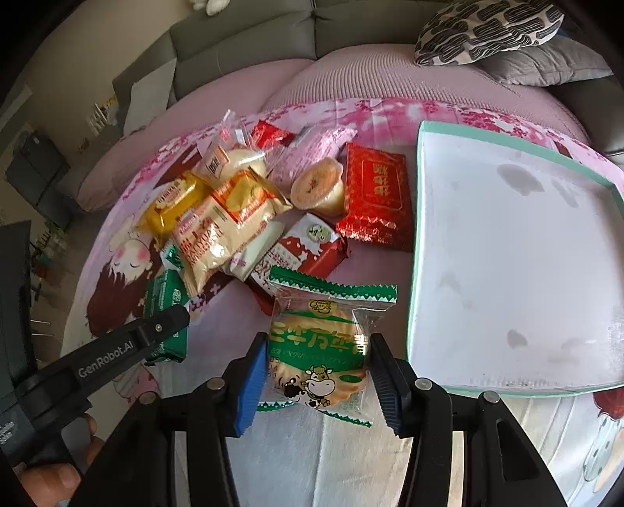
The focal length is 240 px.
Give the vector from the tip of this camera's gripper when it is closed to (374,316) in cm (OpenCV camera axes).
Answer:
(2.7, -1.6, -1.5)

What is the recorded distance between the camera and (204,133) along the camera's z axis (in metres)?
0.367

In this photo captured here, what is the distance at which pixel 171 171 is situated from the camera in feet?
1.034

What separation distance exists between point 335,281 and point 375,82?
1.275 feet

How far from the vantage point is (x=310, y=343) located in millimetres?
108

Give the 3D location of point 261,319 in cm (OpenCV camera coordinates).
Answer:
(-4.1, 3.3, 17.4)

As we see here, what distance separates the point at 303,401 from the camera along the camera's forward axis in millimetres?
102

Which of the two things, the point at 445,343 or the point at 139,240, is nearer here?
the point at 445,343

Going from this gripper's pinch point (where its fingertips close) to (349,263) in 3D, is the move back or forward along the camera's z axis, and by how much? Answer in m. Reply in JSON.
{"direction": "forward", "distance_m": 0.045}

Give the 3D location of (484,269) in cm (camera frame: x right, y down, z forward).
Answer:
(12.0, -0.4, 14.1)

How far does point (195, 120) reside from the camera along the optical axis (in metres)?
0.496

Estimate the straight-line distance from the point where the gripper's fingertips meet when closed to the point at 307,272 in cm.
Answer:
4.7

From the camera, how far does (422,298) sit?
0.147 meters

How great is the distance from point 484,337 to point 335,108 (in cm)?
33.8

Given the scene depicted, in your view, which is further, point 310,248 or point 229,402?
point 310,248

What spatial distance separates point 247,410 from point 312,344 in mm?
44

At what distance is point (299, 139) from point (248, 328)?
17.9 centimetres

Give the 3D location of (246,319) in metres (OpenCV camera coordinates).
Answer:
(-0.054, 0.035, 0.177)

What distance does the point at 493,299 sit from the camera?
131 millimetres

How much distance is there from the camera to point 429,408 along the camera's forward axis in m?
0.062

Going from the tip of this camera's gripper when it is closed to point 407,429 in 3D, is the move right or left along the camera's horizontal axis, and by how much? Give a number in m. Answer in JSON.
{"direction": "right", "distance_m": 0.029}

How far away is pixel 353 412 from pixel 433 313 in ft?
0.264

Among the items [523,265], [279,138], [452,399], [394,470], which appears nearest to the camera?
[452,399]

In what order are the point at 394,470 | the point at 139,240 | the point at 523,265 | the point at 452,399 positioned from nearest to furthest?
1. the point at 452,399
2. the point at 394,470
3. the point at 523,265
4. the point at 139,240

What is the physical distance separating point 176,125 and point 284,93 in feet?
1.314

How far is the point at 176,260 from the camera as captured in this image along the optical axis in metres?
0.185

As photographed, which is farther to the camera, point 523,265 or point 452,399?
point 523,265
